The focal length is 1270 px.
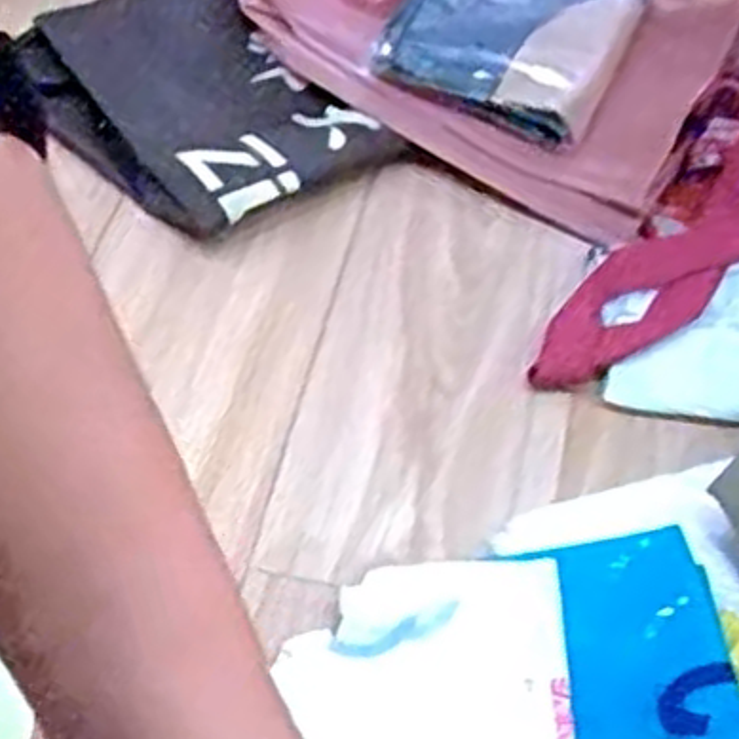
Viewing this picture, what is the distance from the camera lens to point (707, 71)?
2.361 ft

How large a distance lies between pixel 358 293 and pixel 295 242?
1.80 inches

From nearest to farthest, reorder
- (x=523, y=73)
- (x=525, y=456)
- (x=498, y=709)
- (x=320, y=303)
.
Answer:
(x=498, y=709) → (x=525, y=456) → (x=320, y=303) → (x=523, y=73)

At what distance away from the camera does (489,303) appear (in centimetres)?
64.4

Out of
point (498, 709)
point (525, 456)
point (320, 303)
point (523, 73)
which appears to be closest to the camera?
point (498, 709)

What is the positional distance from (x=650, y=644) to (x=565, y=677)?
0.034 metres

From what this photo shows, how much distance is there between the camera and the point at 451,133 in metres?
0.700

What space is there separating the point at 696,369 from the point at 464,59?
22.8cm

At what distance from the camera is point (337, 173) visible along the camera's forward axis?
27.11 inches

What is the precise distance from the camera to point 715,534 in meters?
0.526

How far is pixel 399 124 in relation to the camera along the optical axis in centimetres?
70.1

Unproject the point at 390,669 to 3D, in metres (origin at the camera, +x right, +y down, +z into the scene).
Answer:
(0.008, 0.112, 0.465)

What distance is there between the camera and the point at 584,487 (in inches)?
22.36

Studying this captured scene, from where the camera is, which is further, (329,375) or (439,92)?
(439,92)

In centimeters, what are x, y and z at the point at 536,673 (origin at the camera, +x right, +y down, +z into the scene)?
(6.3, 11.4, 46.8)

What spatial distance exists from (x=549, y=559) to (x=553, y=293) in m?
0.194

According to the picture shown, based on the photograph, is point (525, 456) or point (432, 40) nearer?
point (525, 456)

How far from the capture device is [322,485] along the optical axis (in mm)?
576

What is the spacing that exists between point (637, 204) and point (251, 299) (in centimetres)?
21.1

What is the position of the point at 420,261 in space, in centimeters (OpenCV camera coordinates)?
(2.6, -5.5, 65.2)

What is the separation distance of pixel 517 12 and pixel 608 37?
0.057 metres

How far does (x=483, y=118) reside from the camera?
0.701m
